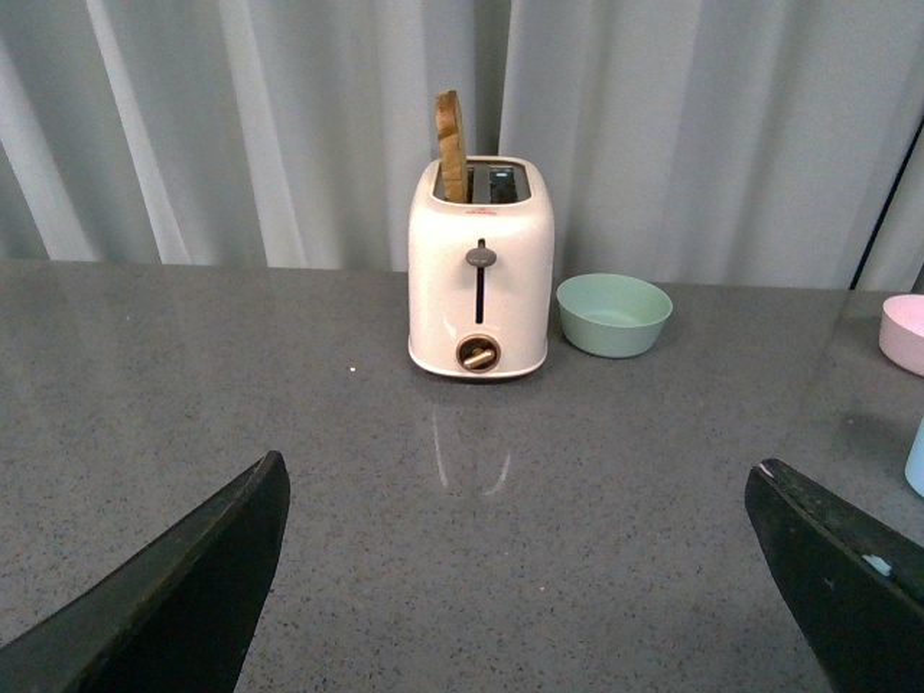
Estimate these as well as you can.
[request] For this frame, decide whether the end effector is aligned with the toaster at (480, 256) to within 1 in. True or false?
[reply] False
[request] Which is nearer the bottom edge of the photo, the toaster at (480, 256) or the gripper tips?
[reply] The gripper tips
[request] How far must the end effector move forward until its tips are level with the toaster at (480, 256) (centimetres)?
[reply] 34.9
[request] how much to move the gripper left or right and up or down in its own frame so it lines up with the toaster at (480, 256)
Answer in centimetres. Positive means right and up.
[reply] 0.6, -8.9
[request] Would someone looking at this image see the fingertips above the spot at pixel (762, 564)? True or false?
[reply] True
